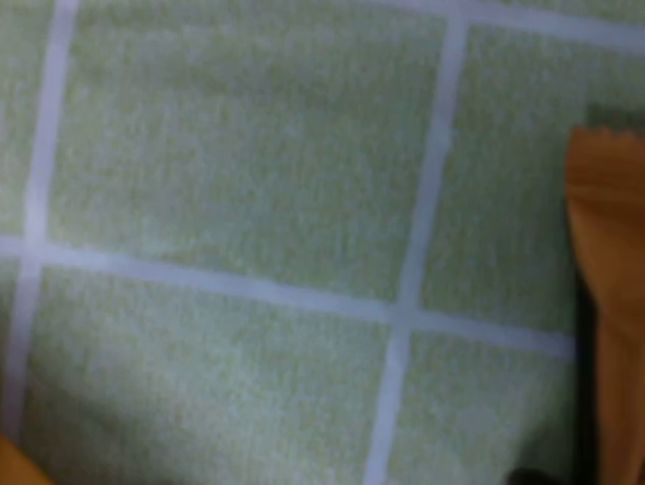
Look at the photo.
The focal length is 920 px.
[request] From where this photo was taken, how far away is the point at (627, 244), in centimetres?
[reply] Its depth is about 11.2 centimetres.
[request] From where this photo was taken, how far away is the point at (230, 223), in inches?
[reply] Somewhere near 4.7 inches.
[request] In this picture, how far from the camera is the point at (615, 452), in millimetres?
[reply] The depth is 108 millimetres.
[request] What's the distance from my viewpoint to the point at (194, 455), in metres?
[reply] That's 0.124 metres.
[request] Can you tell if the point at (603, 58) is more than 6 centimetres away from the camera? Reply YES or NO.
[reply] YES
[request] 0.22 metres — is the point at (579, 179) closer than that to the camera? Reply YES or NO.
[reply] YES
